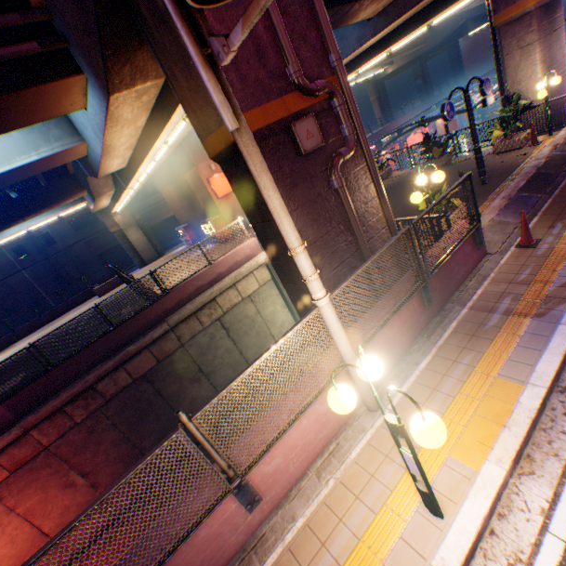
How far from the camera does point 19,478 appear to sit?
11.2m

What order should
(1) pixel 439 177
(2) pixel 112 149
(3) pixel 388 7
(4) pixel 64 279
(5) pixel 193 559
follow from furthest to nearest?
(4) pixel 64 279, (3) pixel 388 7, (2) pixel 112 149, (1) pixel 439 177, (5) pixel 193 559

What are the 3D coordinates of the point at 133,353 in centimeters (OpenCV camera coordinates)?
(-632, 298, 1273)

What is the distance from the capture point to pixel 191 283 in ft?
46.4

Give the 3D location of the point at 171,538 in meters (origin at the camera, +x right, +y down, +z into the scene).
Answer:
(-1.34, 3.08, 3.63)

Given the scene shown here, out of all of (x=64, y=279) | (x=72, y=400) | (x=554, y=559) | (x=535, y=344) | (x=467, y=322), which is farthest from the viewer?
(x=64, y=279)

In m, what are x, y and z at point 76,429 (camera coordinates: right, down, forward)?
(-8.22, 5.85, 12.05)

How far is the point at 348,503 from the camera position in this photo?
4008 mm

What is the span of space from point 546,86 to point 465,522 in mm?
16408

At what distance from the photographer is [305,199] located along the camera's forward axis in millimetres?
5988

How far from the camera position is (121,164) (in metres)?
14.2

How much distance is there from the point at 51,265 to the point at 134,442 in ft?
119

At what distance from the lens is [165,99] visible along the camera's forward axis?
317 inches

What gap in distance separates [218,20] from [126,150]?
9.16 metres

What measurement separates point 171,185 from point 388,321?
90.2 ft

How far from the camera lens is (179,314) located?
44.7 feet

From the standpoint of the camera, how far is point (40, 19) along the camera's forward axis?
648 cm

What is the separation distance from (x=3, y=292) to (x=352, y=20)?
144ft

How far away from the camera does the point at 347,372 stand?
4.81m

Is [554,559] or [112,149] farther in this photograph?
[112,149]

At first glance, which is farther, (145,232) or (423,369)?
(145,232)

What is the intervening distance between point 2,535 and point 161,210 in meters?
39.0

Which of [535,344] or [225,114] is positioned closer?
[225,114]
